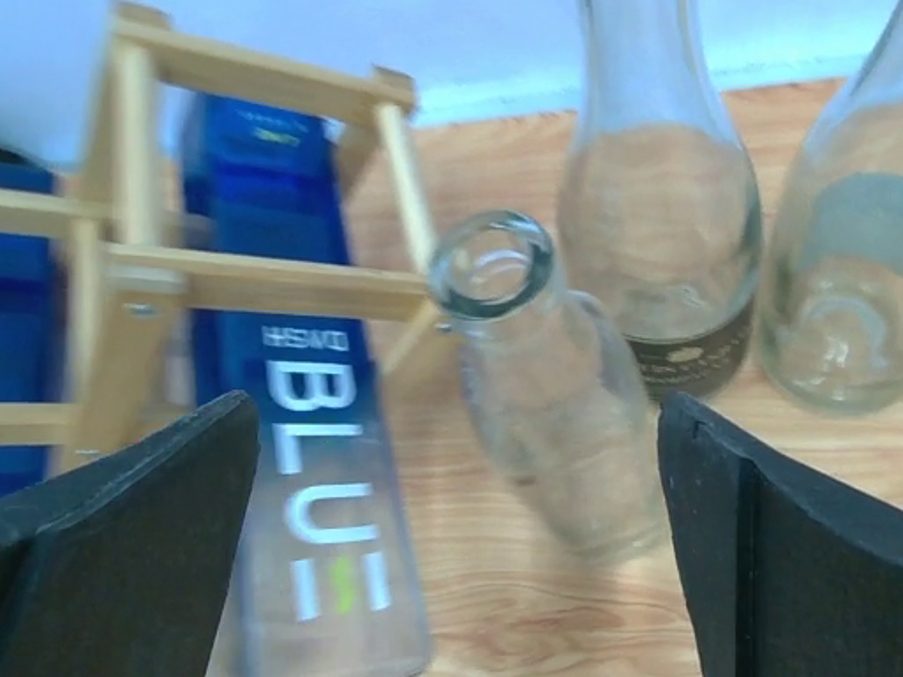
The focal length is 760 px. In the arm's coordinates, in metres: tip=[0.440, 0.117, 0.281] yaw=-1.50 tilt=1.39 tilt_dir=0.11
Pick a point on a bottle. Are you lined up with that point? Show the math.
Bottle: pixel (902, 203)
Where the gripper would land, going straight down: (599, 613)
Offset right in the picture ~ 0.124 m
Offset up in the picture ~ 0.095 m
Picture right, in the arm's axes = (cos(yaw), sin(yaw)) = (cos(-1.50), sin(-1.50)) = (0.071, -0.997)
Picture up, in the arm's axes = (-sin(yaw), cos(yaw)) = (0.997, 0.071)
Move = offset right * picture right + offset up * picture up = 0.124 * (0.071, -0.997) + 0.095 * (0.997, 0.071) = (0.104, -0.117) m
Goal = tip + move = (0.440, 0.117) + (0.104, -0.117) = (0.544, 0.000) m
Length of the move = sqrt(0.104**2 + (-0.117)**2) = 0.157 m
Lined up (within 0.02 m)? 0.157 >= 0.02, so no
